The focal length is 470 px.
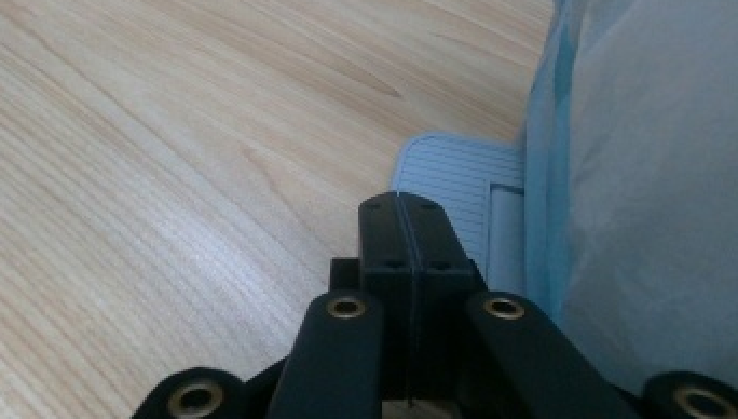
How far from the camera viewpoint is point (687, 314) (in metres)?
0.068

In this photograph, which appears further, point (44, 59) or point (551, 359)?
point (44, 59)

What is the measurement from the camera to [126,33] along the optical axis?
16.7cm

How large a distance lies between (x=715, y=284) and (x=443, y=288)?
37 millimetres

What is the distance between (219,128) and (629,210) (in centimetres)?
11.9

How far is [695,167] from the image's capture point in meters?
0.065

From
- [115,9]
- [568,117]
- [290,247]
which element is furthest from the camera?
[115,9]

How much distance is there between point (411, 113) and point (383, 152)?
0.92 inches

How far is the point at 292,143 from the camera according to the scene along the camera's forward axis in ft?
0.498

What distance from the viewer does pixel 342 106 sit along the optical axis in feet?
0.546

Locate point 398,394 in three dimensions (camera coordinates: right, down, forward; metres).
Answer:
(0.005, 0.032, 0.081)

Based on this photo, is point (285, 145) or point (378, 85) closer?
point (285, 145)

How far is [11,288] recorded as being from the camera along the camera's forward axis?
0.107 meters

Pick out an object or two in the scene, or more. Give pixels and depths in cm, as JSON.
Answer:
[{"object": "pedal", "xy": [454, 176], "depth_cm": 13.8}]

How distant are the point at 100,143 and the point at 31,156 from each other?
1.8cm

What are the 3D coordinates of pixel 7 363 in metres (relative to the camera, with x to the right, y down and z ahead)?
(-0.079, 0.034, 0.098)

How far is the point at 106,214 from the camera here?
12.4cm

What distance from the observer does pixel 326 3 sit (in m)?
0.203
